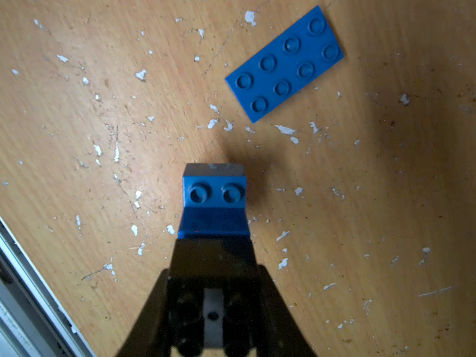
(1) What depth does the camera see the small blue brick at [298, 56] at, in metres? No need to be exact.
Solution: 0.13
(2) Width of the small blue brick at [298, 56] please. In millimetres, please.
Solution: 31
